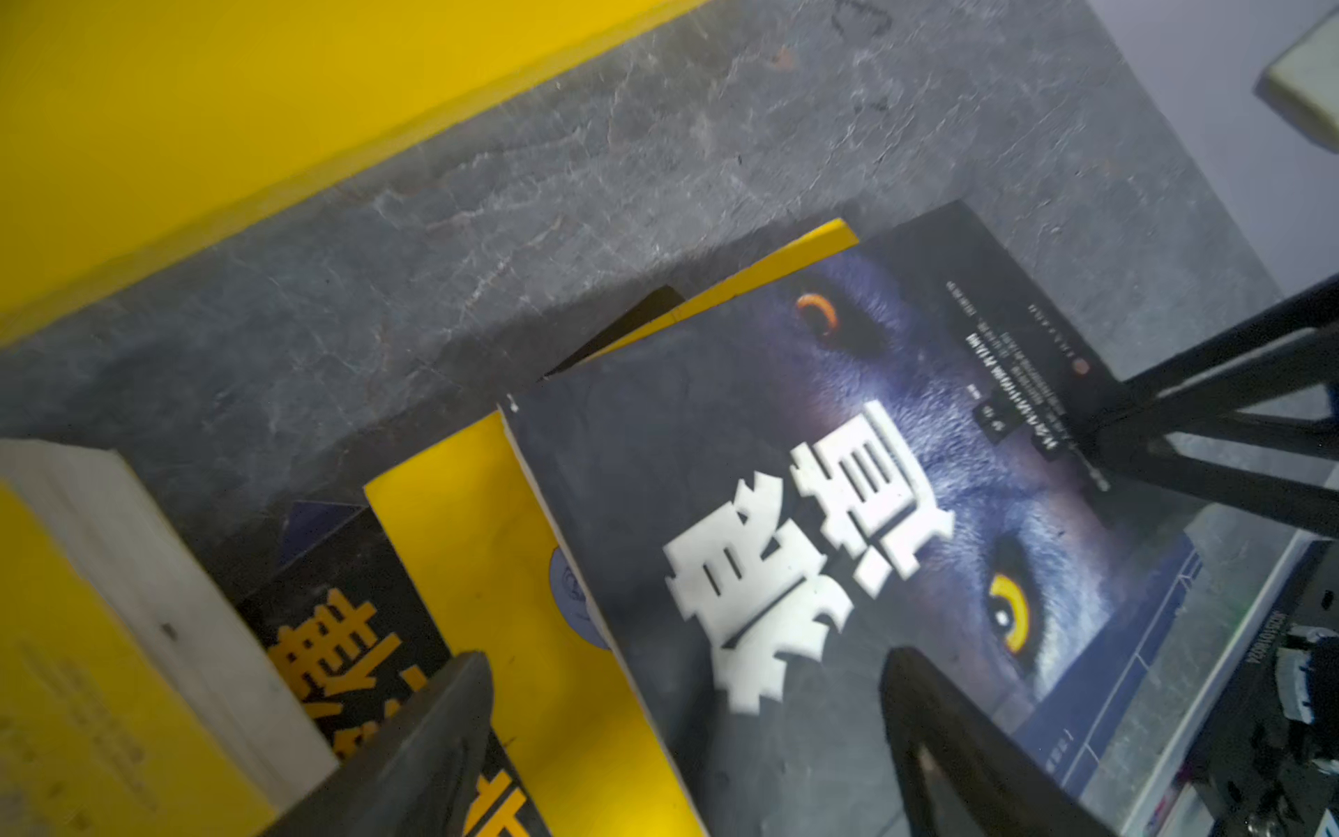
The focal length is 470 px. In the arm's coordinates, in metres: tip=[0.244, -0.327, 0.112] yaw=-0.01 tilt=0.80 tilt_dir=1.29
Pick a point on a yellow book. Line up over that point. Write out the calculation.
Yellow book: at (453, 503)
Where the gripper would land: (647, 660)
Error right in the image ≈ -0.053 m
Error up in the image ≈ 0.038 m
Image right, in the arm's axes = (cos(yaw), sin(yaw)) = (cos(-0.01), sin(-0.01)) = (1.000, -0.010)
Image up, in the arm's axes = (-sin(yaw), cos(yaw)) = (0.010, 1.000)
Move = error right * image right + error up * image up = -0.053 * (1.000, -0.010) + 0.038 * (0.010, 1.000) = (-0.053, 0.039) m
New position = tip + move = (0.244, -0.327) + (-0.053, 0.039) = (0.191, -0.288) m
Length of the move = sqrt((-0.053)^2 + 0.039^2) = 0.066 m
Lined up already (within 0.02 m)? 0.066 >= 0.02, so no
